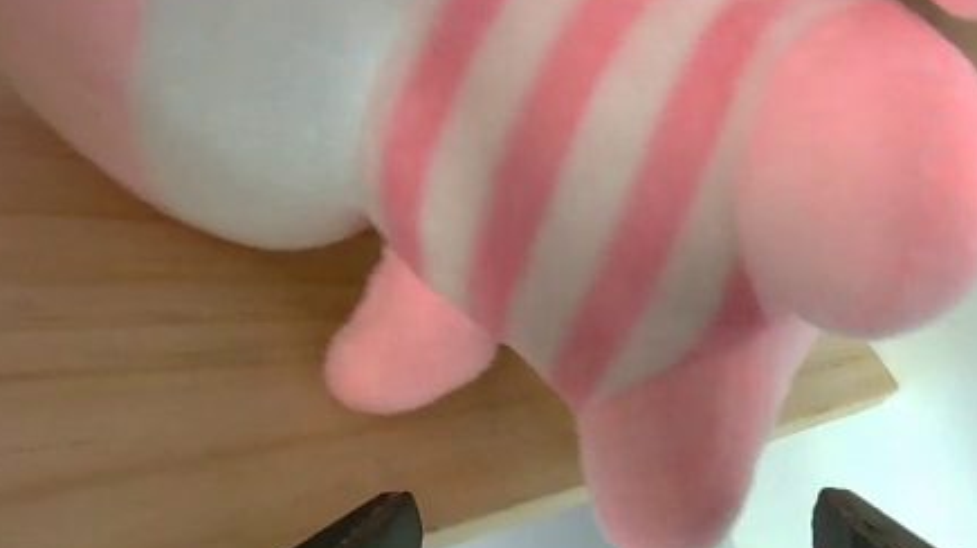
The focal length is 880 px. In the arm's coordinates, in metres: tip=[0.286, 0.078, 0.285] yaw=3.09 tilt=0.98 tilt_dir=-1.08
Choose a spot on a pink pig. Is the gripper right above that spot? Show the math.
Pink pig: at (647, 147)
Going straight down, the gripper lands at: (616, 512)
Gap right in the image ≈ 0.021 m
Gap up in the image ≈ 0.056 m
Image right, in the arm's axes = (cos(yaw), sin(yaw)) = (cos(3.09), sin(3.09)) = (-0.999, 0.052)
Image up, in the arm's axes = (-sin(yaw), cos(yaw)) = (-0.052, -0.999)
Move = gap right × image right + gap up × image up = 0.021 × (-0.999, 0.052) + 0.056 × (-0.052, -0.999) = (-0.024, -0.055) m
New position = tip + move = (0.286, 0.078) + (-0.024, -0.055) = (0.262, 0.023) m
Distance to move = √((-0.024)² + (-0.055)²) = 0.060 m
Lined up (within 0.02 m)? 0.060 ≥ 0.02, so no
